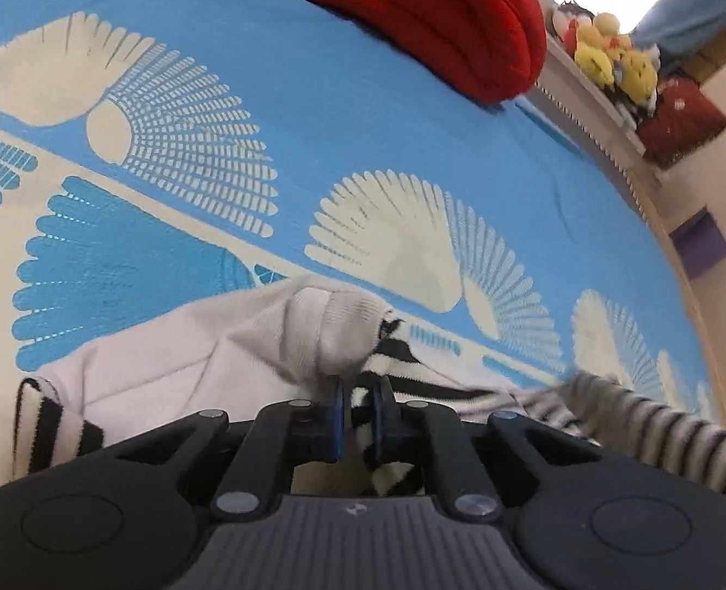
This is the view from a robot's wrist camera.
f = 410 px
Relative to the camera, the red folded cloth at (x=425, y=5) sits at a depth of 17 inches.
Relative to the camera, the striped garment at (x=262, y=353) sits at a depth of 7 inches.
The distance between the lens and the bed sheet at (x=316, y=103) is 13 inches.
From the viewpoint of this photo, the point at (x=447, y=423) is 4 inches away.
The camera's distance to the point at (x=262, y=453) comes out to 3 inches.
